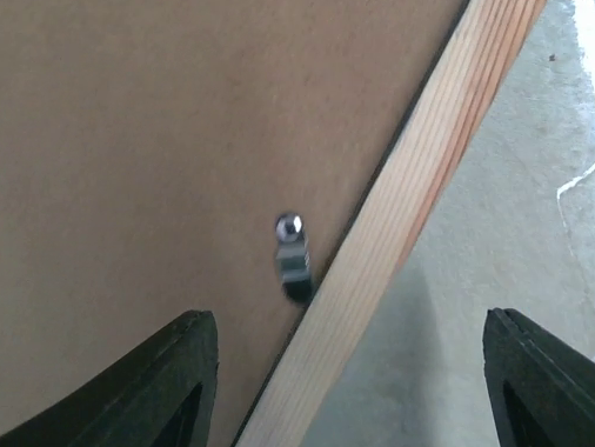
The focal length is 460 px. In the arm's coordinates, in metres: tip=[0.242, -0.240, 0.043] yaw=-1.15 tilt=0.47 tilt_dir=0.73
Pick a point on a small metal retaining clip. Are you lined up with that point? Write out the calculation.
Small metal retaining clip: at (292, 259)
Going straight down, the gripper lands at: (365, 304)
Error right in the picture ≈ -0.020 m
Error up in the picture ≈ 0.011 m
Picture right, in the arm's axes = (cos(yaw), sin(yaw)) = (cos(-1.15), sin(-1.15)) = (0.408, -0.913)
Picture up, in the arm's axes = (-sin(yaw), cos(yaw)) = (0.913, 0.408)
Move = error right · picture right + error up · picture up = -0.020 · (0.408, -0.913) + 0.011 · (0.913, 0.408) = (0.002, 0.023) m
Target = tip + move = (0.242, -0.240) + (0.002, 0.023) = (0.244, -0.217) m
Distance to move = √(0.002² + 0.023²) = 0.023 m
Lined up (within 0.02 m)? 0.023 ≥ 0.02, so no
